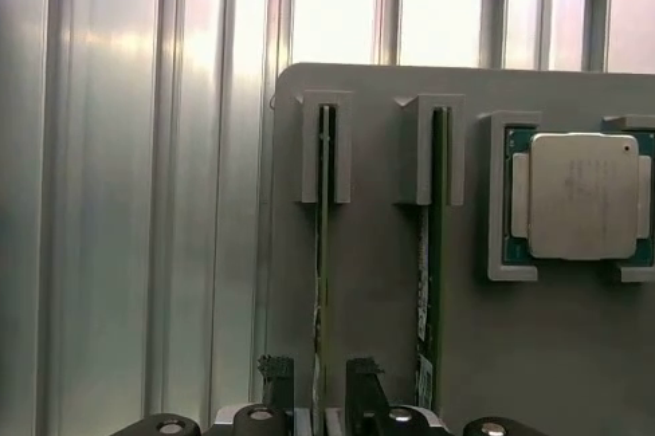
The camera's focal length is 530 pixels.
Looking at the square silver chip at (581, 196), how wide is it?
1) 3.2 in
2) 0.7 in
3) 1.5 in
3) 1.5 in
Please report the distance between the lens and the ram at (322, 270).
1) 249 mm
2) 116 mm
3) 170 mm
3) 170 mm
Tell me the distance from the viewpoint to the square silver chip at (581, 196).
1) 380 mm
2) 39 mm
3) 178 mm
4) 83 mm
3) 178 mm
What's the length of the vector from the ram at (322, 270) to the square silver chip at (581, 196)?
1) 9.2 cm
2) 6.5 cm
1) 9.2 cm
